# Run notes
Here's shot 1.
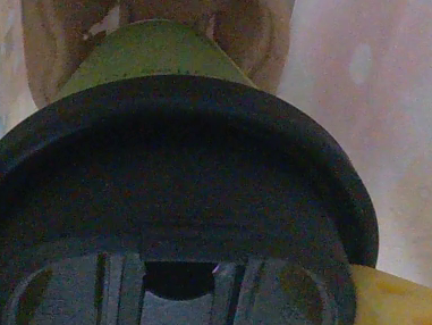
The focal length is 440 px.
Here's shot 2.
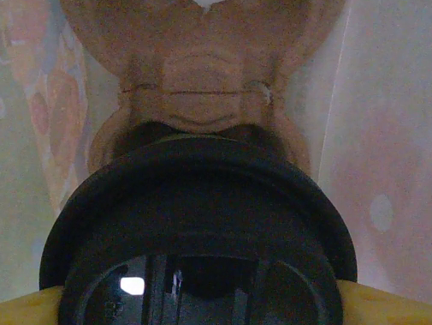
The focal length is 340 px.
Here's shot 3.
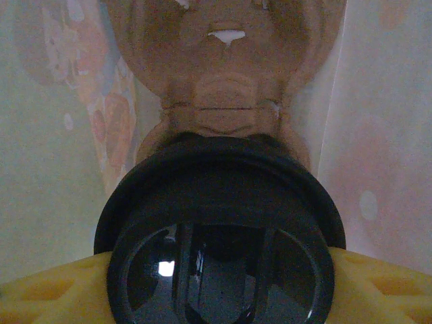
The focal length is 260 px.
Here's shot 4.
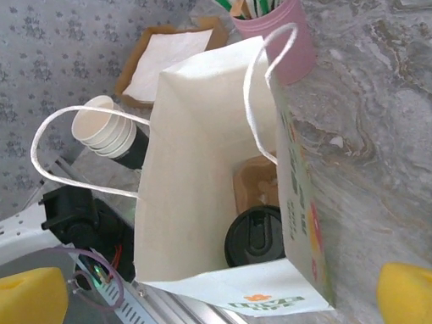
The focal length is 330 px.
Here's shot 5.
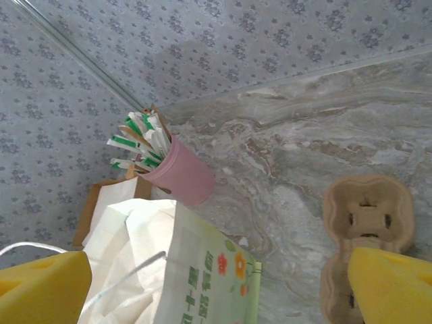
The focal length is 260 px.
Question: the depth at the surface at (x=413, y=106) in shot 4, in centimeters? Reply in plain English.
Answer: In camera coordinates, the surface at (x=413, y=106) in shot 4 has a depth of 47.9 cm.

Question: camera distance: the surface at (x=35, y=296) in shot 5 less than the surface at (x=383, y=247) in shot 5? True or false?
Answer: true

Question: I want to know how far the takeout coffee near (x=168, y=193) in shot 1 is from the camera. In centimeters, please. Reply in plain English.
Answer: Along the camera's viewing axis, the takeout coffee near (x=168, y=193) in shot 1 is 7.5 cm out.

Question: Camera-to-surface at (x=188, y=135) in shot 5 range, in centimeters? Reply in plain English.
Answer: Along the camera's viewing axis, the surface at (x=188, y=135) in shot 5 is 78.2 cm out.

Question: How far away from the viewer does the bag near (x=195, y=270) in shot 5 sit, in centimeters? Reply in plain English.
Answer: The bag near (x=195, y=270) in shot 5 lies at roughly 27.7 cm from the camera.

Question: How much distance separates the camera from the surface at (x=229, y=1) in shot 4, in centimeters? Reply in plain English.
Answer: Along the camera's viewing axis, the surface at (x=229, y=1) in shot 4 is 46.1 cm out.

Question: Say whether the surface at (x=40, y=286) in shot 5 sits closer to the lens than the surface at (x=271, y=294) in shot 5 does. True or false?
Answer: true

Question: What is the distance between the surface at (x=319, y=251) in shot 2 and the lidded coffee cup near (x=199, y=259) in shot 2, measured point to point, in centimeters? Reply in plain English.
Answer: The lidded coffee cup near (x=199, y=259) in shot 2 lies at a distance from the surface at (x=319, y=251) in shot 2 of about 2.8 cm.

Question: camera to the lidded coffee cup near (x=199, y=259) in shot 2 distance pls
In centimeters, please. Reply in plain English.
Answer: Seen from the camera, the lidded coffee cup near (x=199, y=259) in shot 2 lies at a depth of 7.3 cm.

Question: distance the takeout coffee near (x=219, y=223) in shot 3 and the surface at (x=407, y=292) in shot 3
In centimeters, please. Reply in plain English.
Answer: A straight line from the takeout coffee near (x=219, y=223) in shot 3 to the surface at (x=407, y=292) in shot 3 would be 5.1 cm long.

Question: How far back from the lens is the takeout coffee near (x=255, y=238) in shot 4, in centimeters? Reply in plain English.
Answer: Measured from the camera, the takeout coffee near (x=255, y=238) in shot 4 is 35.3 cm away.

